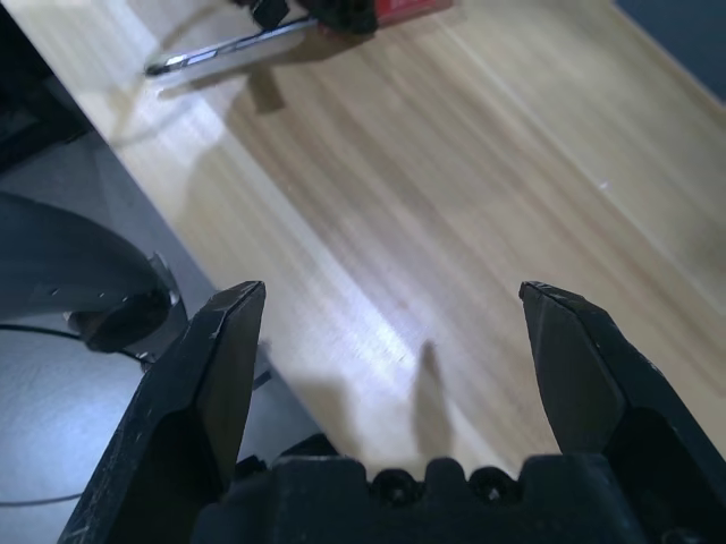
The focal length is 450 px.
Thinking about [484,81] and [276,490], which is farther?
[484,81]

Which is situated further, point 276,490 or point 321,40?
point 321,40

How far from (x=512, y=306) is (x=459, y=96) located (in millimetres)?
120

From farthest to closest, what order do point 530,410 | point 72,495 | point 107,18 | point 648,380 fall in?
point 72,495, point 107,18, point 530,410, point 648,380

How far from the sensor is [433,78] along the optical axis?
25.1cm

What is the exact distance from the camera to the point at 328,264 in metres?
0.216

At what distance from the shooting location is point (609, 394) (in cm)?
8.2

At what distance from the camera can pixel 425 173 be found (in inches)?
9.20

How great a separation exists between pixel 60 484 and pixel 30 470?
0.181 ft

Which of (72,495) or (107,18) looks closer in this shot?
(107,18)

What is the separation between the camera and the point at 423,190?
231mm

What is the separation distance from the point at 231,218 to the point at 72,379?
0.717 metres

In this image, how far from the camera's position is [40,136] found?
32.27 inches

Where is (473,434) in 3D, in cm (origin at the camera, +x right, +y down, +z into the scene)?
(5.1, 7.4, 19.8)

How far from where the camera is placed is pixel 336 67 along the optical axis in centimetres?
25.0

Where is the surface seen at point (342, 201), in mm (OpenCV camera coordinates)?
(-8, -34, 226)

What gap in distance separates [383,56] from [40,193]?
842 mm

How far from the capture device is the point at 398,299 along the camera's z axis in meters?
0.214

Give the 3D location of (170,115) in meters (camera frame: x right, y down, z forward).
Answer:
(-0.099, -0.081, 0.234)

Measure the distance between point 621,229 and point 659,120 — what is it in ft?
0.244

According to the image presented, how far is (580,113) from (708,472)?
0.754 ft

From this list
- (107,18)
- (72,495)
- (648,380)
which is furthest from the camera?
(72,495)

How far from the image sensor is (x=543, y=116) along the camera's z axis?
248 mm
